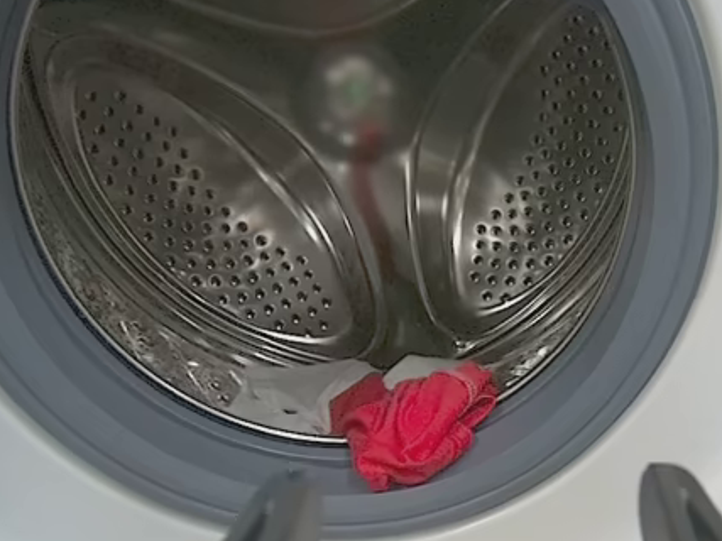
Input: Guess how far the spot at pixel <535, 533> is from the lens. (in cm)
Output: Somewhere near 39.6 centimetres.
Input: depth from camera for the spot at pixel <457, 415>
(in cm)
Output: About 42.8 centimetres.
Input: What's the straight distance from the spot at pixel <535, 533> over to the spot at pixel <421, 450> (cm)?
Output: Close to 7.1 centimetres.
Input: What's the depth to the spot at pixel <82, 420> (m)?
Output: About 0.388 metres.
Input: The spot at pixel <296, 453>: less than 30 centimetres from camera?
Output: No
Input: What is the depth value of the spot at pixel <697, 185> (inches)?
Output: 13.2 inches.
